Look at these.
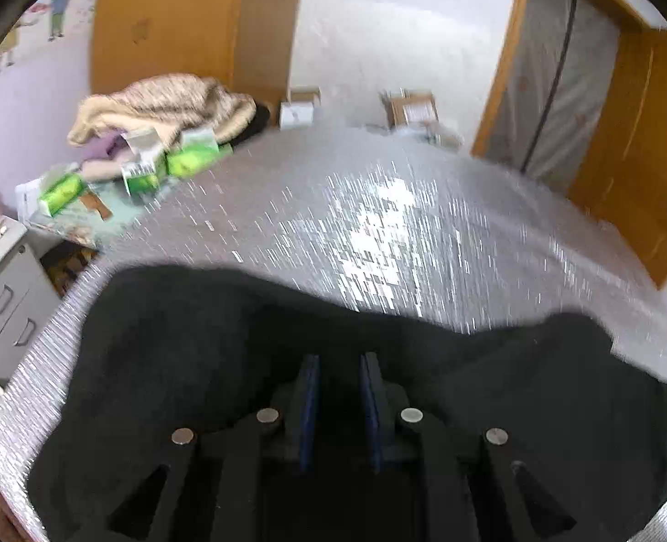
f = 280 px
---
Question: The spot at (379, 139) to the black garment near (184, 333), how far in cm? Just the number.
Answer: 46.4

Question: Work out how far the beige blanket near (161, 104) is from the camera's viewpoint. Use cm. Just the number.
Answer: 50.0

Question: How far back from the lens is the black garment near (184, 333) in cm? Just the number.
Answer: 14.1

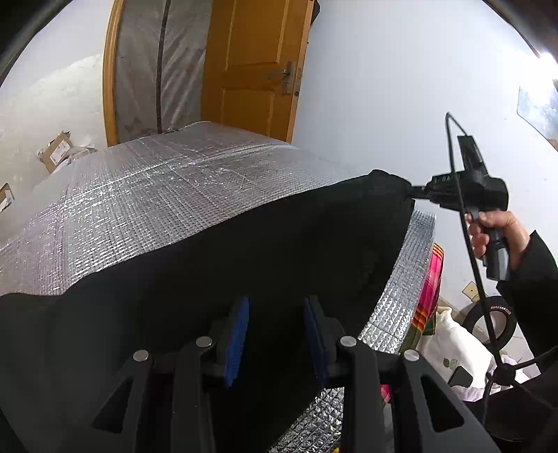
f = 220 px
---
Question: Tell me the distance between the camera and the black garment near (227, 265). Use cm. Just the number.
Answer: 15.5

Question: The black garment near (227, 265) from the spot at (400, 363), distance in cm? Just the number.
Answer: 12.9

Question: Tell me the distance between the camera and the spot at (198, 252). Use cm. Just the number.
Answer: 15.9

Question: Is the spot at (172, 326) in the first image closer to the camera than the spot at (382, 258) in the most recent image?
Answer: Yes

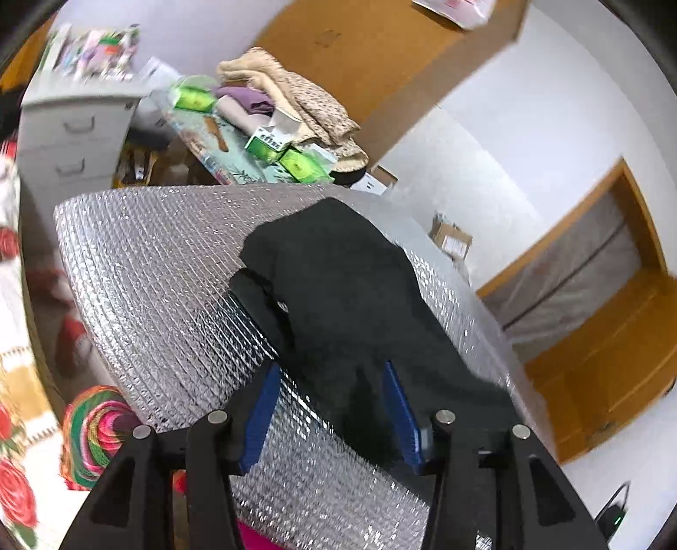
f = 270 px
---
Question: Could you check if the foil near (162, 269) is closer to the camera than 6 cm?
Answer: No

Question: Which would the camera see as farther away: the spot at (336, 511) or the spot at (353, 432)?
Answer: spot at (353, 432)

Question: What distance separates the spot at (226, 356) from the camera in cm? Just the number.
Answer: 11.7

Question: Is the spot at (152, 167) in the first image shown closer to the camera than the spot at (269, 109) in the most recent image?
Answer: Yes

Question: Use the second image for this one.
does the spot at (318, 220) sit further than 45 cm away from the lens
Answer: No

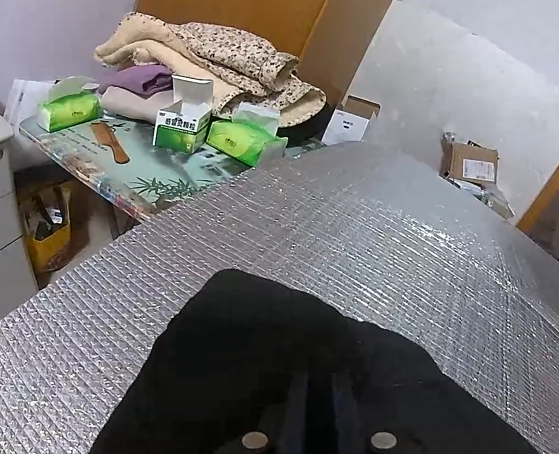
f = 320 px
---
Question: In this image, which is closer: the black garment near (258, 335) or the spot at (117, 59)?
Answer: black garment near (258, 335)

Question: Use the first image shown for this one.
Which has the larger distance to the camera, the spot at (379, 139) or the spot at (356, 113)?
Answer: spot at (356, 113)

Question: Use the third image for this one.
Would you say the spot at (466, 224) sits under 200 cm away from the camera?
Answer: Yes

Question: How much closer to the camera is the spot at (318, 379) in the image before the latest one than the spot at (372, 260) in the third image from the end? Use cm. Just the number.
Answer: 5.6

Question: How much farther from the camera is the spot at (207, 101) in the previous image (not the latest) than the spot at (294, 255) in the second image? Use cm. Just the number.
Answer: 40.9

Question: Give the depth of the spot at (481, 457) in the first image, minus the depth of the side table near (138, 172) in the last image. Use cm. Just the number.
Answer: -43.0

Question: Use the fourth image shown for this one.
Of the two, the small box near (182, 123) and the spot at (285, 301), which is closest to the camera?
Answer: spot at (285, 301)

